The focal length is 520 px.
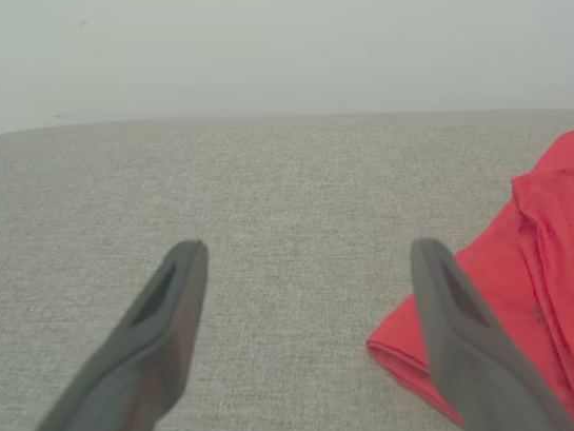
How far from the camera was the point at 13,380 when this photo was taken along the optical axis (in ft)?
0.75

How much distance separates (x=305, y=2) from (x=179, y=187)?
0.32 meters

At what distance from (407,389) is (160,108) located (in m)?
0.54

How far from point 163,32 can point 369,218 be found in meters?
0.42

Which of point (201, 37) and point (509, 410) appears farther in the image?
point (201, 37)

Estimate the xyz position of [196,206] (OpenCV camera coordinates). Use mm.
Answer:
(-56, -6, 326)

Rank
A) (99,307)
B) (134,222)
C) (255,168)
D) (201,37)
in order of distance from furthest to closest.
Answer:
(201,37) > (255,168) > (134,222) > (99,307)

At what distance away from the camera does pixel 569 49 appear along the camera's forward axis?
55.1cm

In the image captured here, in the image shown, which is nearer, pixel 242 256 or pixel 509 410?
pixel 509 410

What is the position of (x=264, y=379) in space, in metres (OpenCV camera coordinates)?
(-0.009, 0.068, 0.214)

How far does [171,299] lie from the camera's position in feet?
0.28

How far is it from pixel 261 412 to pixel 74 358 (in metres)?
0.09

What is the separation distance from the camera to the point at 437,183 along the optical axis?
0.32 meters

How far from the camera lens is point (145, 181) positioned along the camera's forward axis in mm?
362

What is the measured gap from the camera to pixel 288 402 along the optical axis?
0.20 m

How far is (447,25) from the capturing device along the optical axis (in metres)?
0.56

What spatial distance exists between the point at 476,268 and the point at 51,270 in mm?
223

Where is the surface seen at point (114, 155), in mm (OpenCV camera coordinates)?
(-134, -47, 412)

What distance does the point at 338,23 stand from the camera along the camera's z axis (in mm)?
571

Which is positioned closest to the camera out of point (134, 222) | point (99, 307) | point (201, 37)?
point (99, 307)

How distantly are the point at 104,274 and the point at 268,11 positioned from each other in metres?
0.40

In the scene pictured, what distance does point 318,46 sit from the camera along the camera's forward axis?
1.929 ft

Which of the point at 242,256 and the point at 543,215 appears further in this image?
the point at 242,256
